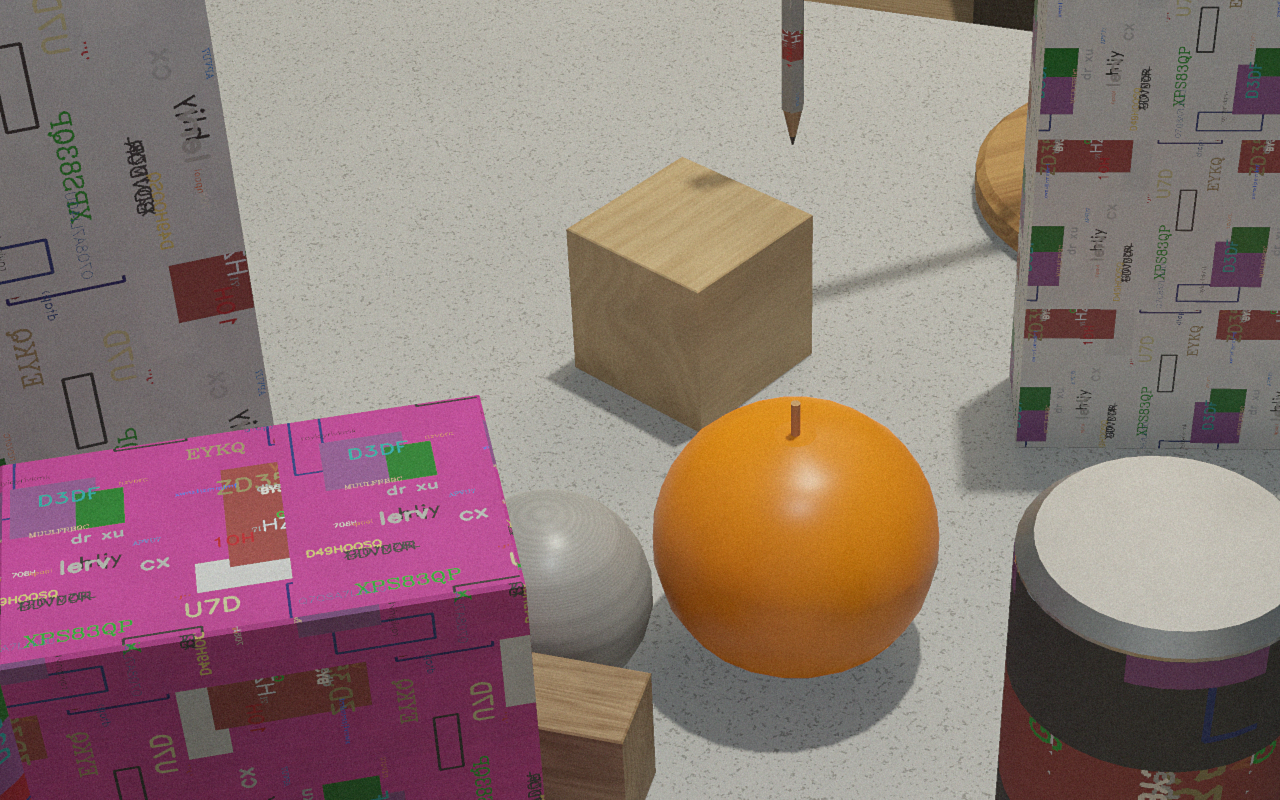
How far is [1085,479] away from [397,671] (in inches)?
6.41

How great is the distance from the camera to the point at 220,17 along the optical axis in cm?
98.9

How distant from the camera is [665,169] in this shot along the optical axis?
785mm

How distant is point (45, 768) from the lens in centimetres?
49.1

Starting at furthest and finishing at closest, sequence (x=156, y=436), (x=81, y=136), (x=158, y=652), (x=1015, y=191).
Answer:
(x=1015, y=191) > (x=156, y=436) > (x=81, y=136) > (x=158, y=652)

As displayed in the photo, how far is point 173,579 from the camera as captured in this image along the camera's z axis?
49.2 centimetres

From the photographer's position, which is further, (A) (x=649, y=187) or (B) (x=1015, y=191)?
(B) (x=1015, y=191)

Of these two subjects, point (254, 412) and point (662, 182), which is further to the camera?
point (662, 182)

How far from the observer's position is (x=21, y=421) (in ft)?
2.184

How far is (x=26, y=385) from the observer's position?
0.660 meters

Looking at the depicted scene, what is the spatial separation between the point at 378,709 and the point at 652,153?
428 millimetres

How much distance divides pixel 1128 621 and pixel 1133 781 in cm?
4.2

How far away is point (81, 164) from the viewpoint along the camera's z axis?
62.7 centimetres

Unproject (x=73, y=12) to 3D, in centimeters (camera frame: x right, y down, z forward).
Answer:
(-13.9, -9.5, 60.2)

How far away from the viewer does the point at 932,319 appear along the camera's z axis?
2.650 ft

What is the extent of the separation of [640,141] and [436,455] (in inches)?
15.72

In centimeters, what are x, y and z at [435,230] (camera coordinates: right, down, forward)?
(-7.2, -5.9, 86.1)
